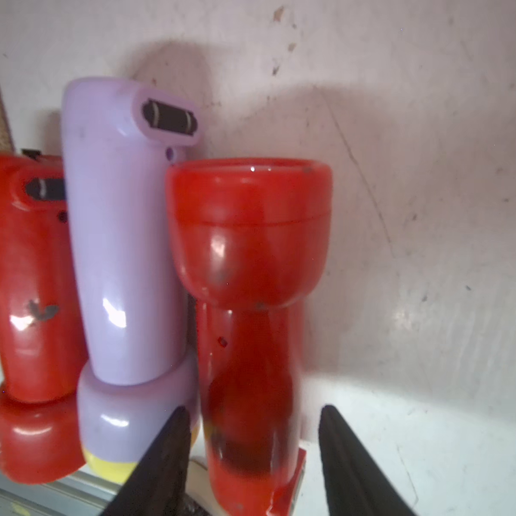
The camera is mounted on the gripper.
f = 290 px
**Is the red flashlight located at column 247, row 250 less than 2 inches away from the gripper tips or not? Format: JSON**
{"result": false}

